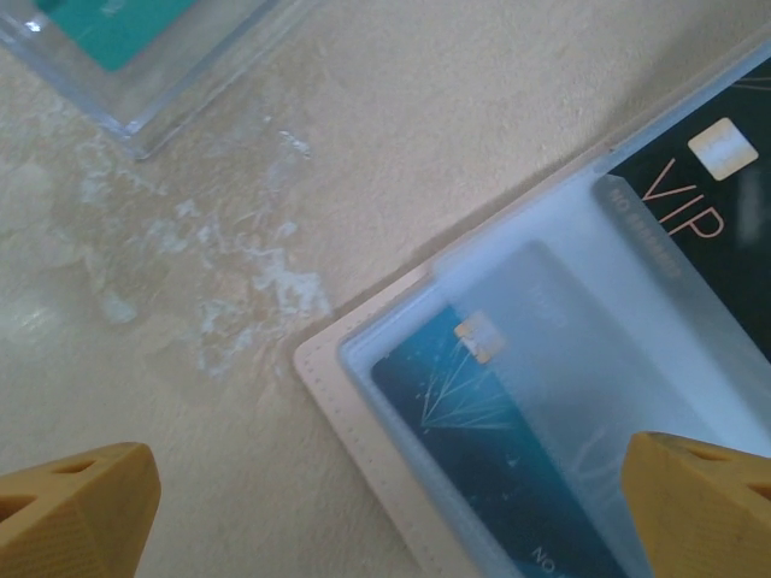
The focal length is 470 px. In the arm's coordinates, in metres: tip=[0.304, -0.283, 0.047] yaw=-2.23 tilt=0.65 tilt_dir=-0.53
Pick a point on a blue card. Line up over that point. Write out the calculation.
Blue card: pixel (476, 416)
Where the gripper would land: (394, 438)
Gap right in the picture ≈ 0.020 m
Gap up in the picture ≈ 0.007 m
Picture right, in the arm's axes = (cos(yaw), sin(yaw)) = (cos(-2.23), sin(-2.23)) = (-0.612, -0.790)
Picture up, in the arm's axes = (-sin(yaw), cos(yaw)) = (0.790, -0.612)
Move = gap right * picture right + gap up * picture up = 0.020 * (-0.612, -0.790) + 0.007 * (0.790, -0.612) = (-0.007, -0.020) m
Target = tip + move = (0.304, -0.283) + (-0.007, -0.020) = (0.297, -0.303) m
Length of the move = sqrt((-0.007)^2 + (-0.020)^2) = 0.021 m
Lined up before moving (within 0.02 m)? 0.021 >= 0.02, so no
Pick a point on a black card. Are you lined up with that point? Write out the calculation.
Black card: pixel (705, 199)
Where the gripper would land: (394, 438)
Gap right in the picture ≈ 0.074 m
Gap up in the picture ≈ 0.058 m
Picture right, in the arm's axes = (cos(yaw), sin(yaw)) = (cos(-2.23), sin(-2.23)) = (-0.612, -0.790)
Picture up, in the arm's axes = (-sin(yaw), cos(yaw)) = (0.790, -0.612)
Move = gap right * picture right + gap up * picture up = 0.074 * (-0.612, -0.790) + 0.058 * (0.790, -0.612) = (0.001, -0.094) m
Target = tip + move = (0.304, -0.283) + (0.001, -0.094) = (0.305, -0.377) m
Length of the move = sqrt(0.001^2 + (-0.094)^2) = 0.094 m
Lined up (within 0.02 m)? 0.094 >= 0.02, so no
